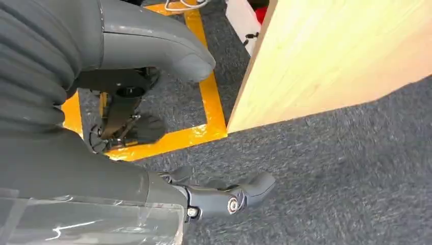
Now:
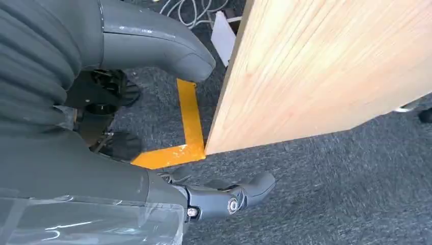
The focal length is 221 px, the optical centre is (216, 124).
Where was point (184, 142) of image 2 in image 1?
[206, 121]
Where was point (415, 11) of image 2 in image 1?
out of view
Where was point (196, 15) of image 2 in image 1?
out of view
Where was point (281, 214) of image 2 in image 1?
[305, 188]
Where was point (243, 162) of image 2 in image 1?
[265, 139]
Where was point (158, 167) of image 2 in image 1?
[182, 147]
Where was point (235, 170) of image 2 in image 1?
[258, 147]
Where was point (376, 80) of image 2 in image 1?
[412, 44]
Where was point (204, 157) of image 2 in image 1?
[226, 136]
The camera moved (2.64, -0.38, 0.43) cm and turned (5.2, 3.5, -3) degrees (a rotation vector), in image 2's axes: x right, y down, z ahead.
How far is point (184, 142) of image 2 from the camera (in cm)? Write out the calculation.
Match in image 1: (206, 121)
Lens distortion: small
Without the rotation = (206, 121) rotated by (-5.2, -3.5, 3) degrees = (192, 140)
Parallax in x = 192 - 184 = 8 px, too small to triangulate
Estimated depth: about 80.2 cm
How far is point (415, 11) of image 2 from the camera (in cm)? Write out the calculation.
Match in image 1: out of view, so can't triangulate
Estimated depth: about 26.4 cm
